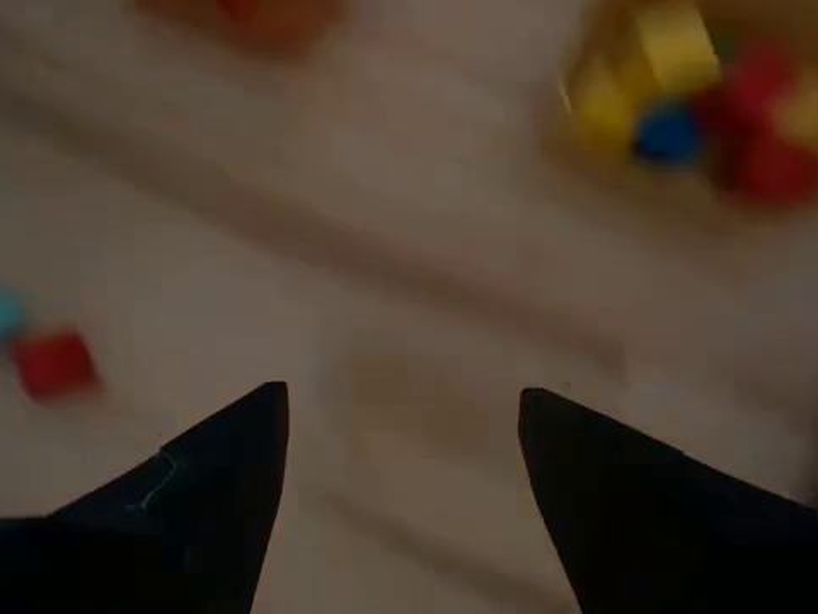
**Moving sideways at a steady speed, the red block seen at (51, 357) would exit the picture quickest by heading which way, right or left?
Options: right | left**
left

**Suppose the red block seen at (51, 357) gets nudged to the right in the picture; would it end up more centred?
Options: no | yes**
yes

